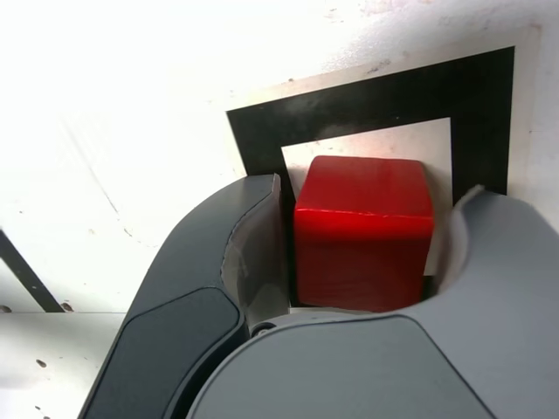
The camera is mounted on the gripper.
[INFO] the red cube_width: 4.0 cm
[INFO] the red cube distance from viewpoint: 10.0 cm
